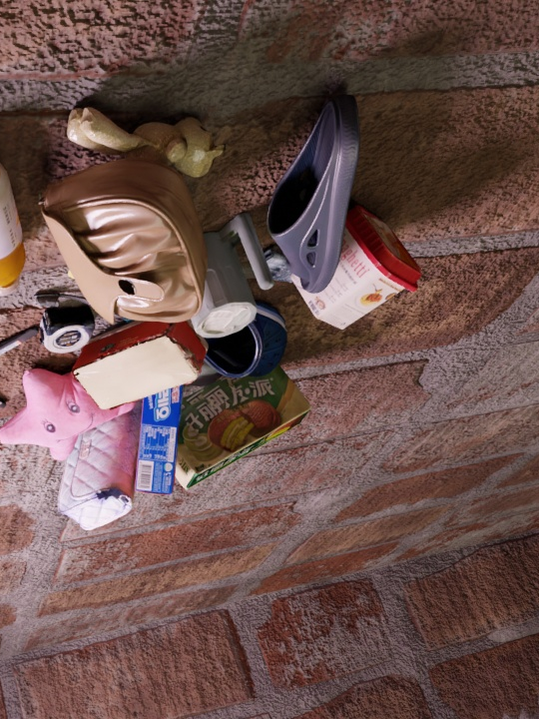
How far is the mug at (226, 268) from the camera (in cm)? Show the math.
Endpoints: (244, 213), (226, 336)
Physical span ≈ 15.1 cm
Span in pixels = √((244 − 226)² + (336 − 213)²) = 124 px
Focal length ≈ 920 px
Distance = focal length × physical span ÷ span in pixels = 920 × 15.1 ÷ 124 = 112.0 cm
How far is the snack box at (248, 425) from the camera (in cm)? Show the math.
Endpoints: (175, 476), (307, 399)
Physical span ≈ 23.5 cm
Span in pixels = √((307 − 175)² + (476 − 399)²) = 153 px
Distance = focal length × physical span ÷ span in pixels = 920 × 23.5 ÷ 153 = 141.3 cm
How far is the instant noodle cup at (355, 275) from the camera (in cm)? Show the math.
Endpoints: (389, 226), (315, 318)
Physical span ≈ 14.8 cm
Span in pixels = √((389 − 315)² + (318 − 226)²) = 118 px
Distance = focal length × physical span ÷ span in pixels = 920 × 14.8 ÷ 118 = 115.4 cm
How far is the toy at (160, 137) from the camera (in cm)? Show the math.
Endpoints: (69, 112), (221, 154)
Physical span ≈ 15.3 cm
Span in pixels = √((221 − 69)² + (154 − 112)²) = 158 px
Distance = focal length × physical span ÷ span in pixels = 920 × 15.3 ÷ 158 = 89.1 cm
